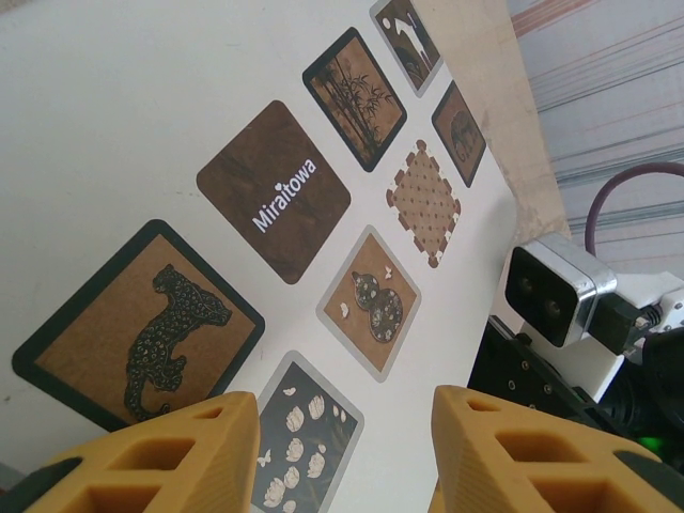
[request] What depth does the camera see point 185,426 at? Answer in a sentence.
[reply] Relative to the camera, point 185,426 sits at a depth of 7.3 centimeters.
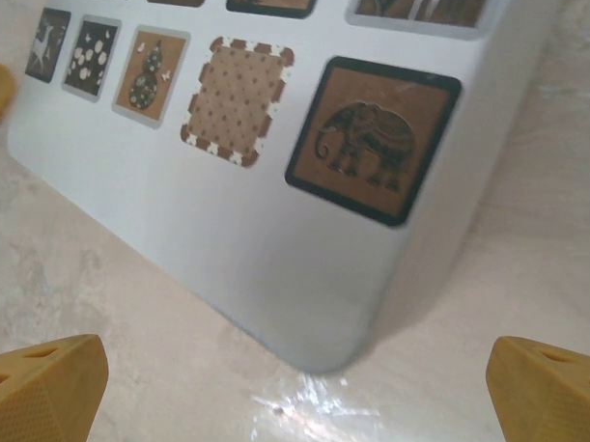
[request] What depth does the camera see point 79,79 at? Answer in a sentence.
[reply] Relative to the camera, point 79,79 sits at a depth of 18.4 centimeters.
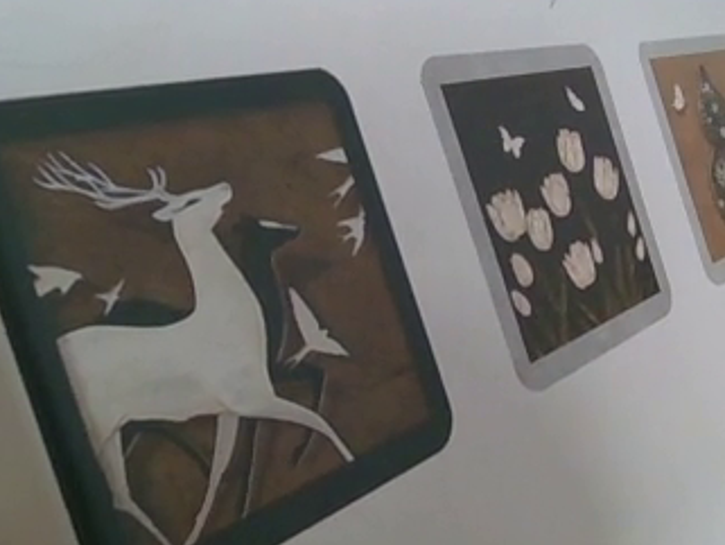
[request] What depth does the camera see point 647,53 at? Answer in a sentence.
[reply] Relative to the camera, point 647,53 sits at a depth of 14.5 centimeters.
